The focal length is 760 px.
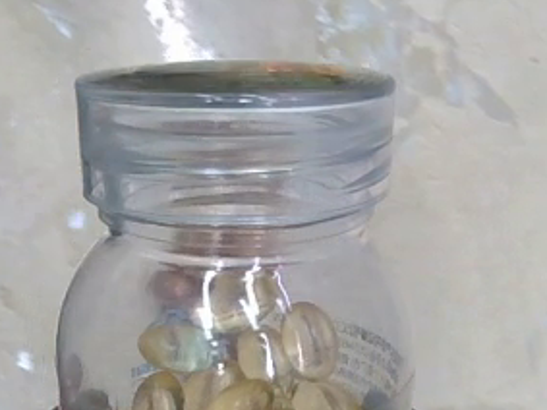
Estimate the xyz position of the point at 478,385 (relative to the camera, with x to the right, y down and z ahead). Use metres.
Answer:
(0.100, 0.088, 0.367)

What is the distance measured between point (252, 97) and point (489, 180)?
0.33m

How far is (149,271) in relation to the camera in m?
0.09

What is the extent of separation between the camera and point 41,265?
1.152 ft

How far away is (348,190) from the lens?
0.309ft

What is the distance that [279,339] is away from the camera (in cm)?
8.7

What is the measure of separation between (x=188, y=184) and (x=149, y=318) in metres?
0.02

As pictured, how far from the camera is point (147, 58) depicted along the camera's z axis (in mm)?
388

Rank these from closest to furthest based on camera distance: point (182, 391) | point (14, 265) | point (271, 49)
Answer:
point (182, 391) → point (14, 265) → point (271, 49)

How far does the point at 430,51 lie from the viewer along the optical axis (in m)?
0.41

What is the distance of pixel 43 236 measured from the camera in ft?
1.17

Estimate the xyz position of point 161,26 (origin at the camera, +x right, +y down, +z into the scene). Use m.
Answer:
(-0.056, -0.088, 0.395)

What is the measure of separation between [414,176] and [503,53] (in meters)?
0.09

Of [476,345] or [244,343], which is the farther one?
[476,345]

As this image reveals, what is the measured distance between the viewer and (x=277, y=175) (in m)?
0.09

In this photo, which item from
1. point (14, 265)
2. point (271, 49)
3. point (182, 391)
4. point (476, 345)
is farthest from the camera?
point (271, 49)

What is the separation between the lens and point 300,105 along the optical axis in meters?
0.09

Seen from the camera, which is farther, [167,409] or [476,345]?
[476,345]

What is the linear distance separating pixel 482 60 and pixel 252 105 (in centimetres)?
35.2

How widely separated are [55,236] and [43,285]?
2.4 cm

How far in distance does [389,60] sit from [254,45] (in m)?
0.07

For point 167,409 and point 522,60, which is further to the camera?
point 522,60

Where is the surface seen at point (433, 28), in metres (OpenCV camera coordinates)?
(0.084, -0.091, 0.418)
